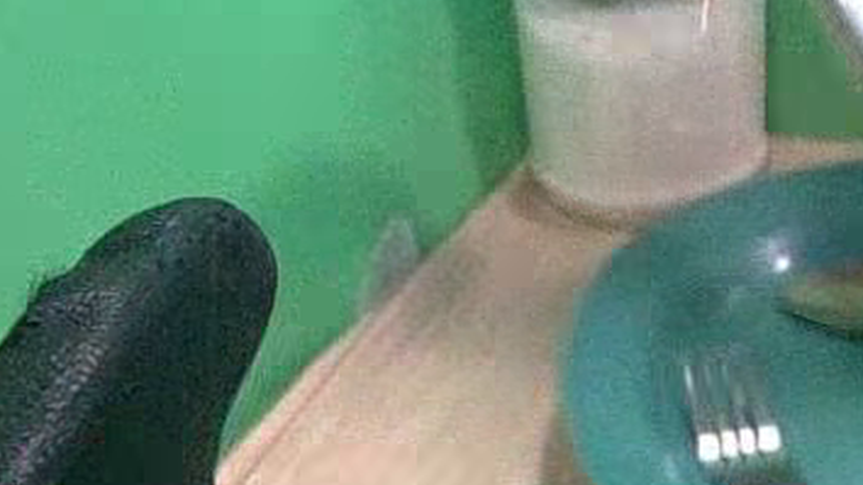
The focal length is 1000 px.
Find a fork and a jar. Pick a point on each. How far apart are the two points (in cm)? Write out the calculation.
Fork: at (764, 466), depth ≈ 28.0 cm
Jar: at (642, 25), depth ≈ 40.1 cm
Gap in the image plane ≈ 14.3 cm
Depth gap = 40.1 − 28.0 = 12.1 cm
Straight-line distance = √(gap in the image plane² + depth gap²) = √(14.3² + 12.1²) = 18.7 cm
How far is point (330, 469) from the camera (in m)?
0.323
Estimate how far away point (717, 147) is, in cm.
43.1
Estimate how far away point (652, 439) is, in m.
0.290
